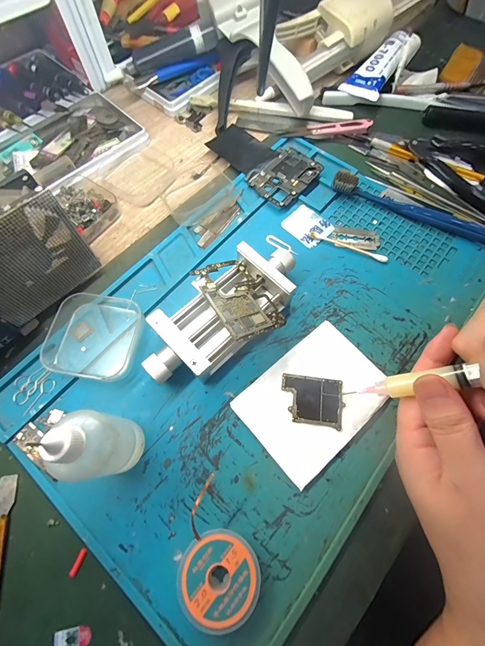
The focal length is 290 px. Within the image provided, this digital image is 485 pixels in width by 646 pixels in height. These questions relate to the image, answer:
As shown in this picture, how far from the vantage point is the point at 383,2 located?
31.9cm

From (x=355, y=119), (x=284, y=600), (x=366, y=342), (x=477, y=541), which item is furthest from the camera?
(x=355, y=119)

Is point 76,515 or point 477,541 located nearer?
point 477,541

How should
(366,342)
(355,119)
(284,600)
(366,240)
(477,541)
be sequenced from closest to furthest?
(477,541) < (284,600) < (366,342) < (366,240) < (355,119)

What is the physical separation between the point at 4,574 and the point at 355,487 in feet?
0.723

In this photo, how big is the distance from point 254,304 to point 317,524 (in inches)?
5.82

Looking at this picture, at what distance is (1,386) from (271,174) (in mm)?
293

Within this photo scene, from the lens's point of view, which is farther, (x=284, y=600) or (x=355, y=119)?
(x=355, y=119)

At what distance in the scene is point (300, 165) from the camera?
0.964 feet

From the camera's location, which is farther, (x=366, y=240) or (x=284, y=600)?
(x=366, y=240)

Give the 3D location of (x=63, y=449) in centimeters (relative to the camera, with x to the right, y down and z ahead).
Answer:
(-8.0, 5.6, 13.1)

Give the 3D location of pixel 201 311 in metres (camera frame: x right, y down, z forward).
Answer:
(-0.030, -0.009, 0.218)

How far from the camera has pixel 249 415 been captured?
208mm

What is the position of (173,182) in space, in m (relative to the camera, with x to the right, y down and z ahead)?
(-0.070, -0.143, 0.299)

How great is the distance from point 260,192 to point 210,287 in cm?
13.2

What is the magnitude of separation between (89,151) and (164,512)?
346mm

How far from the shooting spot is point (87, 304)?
0.237 meters

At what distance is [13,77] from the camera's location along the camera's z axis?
0.336 metres

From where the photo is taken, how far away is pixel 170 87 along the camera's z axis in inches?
13.94

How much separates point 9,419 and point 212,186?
0.856 feet

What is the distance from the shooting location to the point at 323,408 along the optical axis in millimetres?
210

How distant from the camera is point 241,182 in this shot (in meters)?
0.291

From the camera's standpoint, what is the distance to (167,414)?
0.694ft
